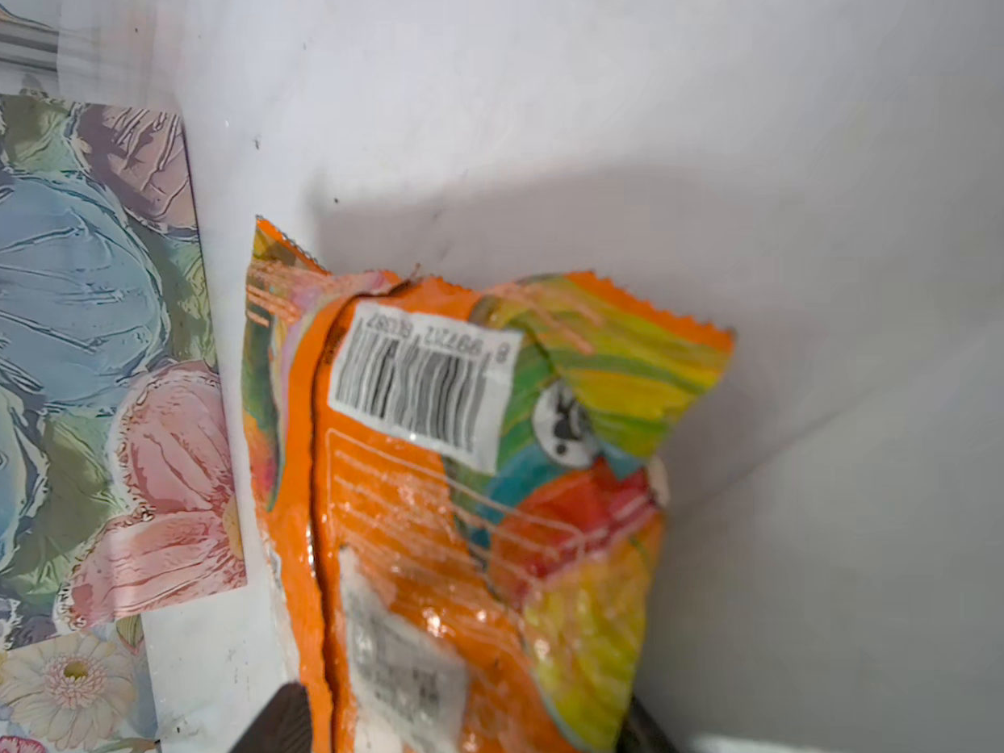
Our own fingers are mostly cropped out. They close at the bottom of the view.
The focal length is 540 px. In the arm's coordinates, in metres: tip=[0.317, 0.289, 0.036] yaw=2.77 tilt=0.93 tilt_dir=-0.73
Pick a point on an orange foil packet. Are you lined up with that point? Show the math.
Orange foil packet: at (461, 422)
Where the gripper would land, going straight down: (442, 714)
Gap right in the picture ≈ 0.012 m
Gap up in the picture ≈ 0.051 m
Picture right, in the arm's axes = (cos(yaw), sin(yaw)) = (cos(2.77), sin(2.77)) = (-0.932, 0.363)
Picture up, in the arm's axes = (-sin(yaw), cos(yaw)) = (-0.363, -0.932)
Move = gap right · picture right + gap up · picture up = 0.012 · (-0.932, 0.363) + 0.051 · (-0.363, -0.932) = (-0.030, -0.043) m
Target = tip + move = (0.317, 0.289) + (-0.030, -0.043) = (0.287, 0.246) m
Length of the move = √((-0.030)² + (-0.043)²) = 0.052 m
Lined up (within 0.02 m)? 0.052 ≥ 0.02, so no
